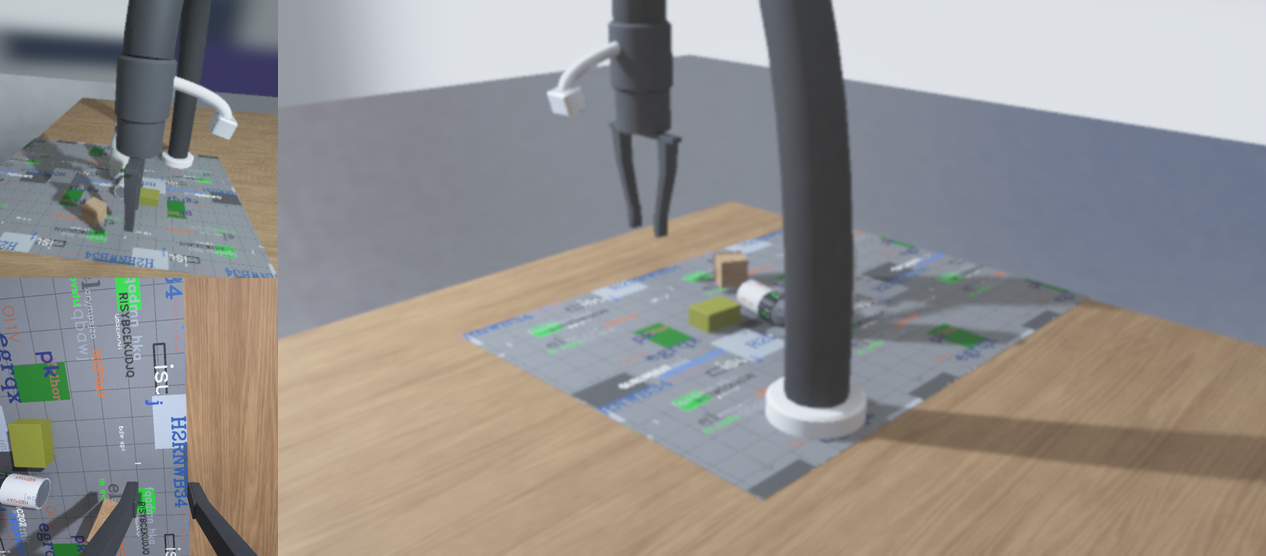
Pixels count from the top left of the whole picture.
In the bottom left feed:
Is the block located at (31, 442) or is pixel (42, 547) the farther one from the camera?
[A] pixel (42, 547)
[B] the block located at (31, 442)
A
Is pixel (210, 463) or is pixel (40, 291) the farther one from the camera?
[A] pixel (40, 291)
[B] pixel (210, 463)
B
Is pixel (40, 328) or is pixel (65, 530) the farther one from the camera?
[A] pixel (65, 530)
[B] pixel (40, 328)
A
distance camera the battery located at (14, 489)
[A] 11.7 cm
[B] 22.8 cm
B
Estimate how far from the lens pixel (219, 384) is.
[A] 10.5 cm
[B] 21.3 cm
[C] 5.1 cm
B
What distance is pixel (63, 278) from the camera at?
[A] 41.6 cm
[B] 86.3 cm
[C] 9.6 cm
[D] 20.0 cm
D
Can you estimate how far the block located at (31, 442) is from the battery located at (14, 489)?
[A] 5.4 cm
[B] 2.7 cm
A
